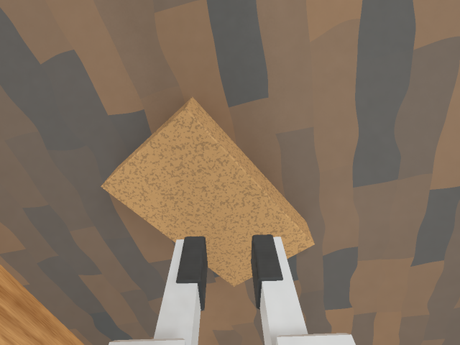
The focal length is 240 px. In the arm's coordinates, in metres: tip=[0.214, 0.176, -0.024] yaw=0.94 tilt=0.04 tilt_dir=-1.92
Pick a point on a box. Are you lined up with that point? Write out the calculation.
Box: pixel (206, 192)
Where the gripper would land: (230, 196)
Offset right in the image ≈ -0.015 m
Offset up in the image ≈ 0.002 m
Image right, in the arm's axes = (cos(yaw), sin(yaw)) = (cos(0.94), sin(0.94)) = (0.590, 0.808)
Image up, in the arm's axes = (-sin(yaw), cos(yaw)) = (-0.808, 0.590)
Move = offset right · image right + offset up · image up = -0.015 · (0.590, 0.808) + 0.002 · (-0.808, 0.590) = (-0.010, -0.011) m
Target = tip + move = (0.214, 0.176) + (-0.010, -0.011) = (0.204, 0.165) m
Distance to move = √((-0.010)² + (-0.011)²) = 0.015 m
Lined up (within 0.02 m)? 0.015 < 0.02, so yes
